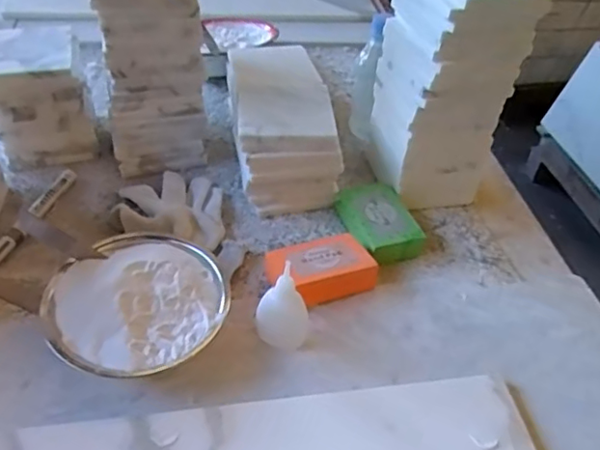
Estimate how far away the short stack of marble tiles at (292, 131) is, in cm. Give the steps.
Opposite edges: (270, 46), (300, 211)
Physical size: about 20.0 cm
Size in the image = sqrt((300 - 270)^2 + (211 - 46)^2) = 168 px
Focal length: about 580 px
Depth = focal length * physical size / size in the image = 580 * 20.0 / 168 = 69.0 cm
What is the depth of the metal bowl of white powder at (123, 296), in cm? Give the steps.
Opposite edges: (39, 304), (231, 304)
Physical size: about 16.4 cm
Size in the image = 231 - 39 = 192 px
Depth = focal length * physical size / size in the image = 580 * 16.4 / 192 = 49.5 cm
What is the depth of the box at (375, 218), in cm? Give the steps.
Opposite edges: (353, 186), (406, 259)
Physical size: about 9.7 cm
Size in the image = sqrt((406 - 353)^2 + (259 - 186)^2) = 90 px
Depth = focal length * physical size / size in the image = 580 * 9.7 / 90 = 62.5 cm
